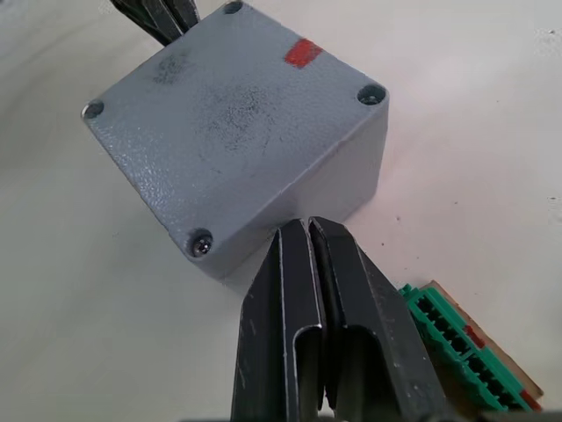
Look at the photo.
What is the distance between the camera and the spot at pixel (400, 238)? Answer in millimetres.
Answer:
147 millimetres
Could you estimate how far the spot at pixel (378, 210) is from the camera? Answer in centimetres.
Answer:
15.4 centimetres
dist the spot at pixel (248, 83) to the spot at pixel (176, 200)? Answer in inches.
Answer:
1.8 inches
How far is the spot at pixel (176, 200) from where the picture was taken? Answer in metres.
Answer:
0.096 metres
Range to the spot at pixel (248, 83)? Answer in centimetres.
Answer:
11.0 centimetres
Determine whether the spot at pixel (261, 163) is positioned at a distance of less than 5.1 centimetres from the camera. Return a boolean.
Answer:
False
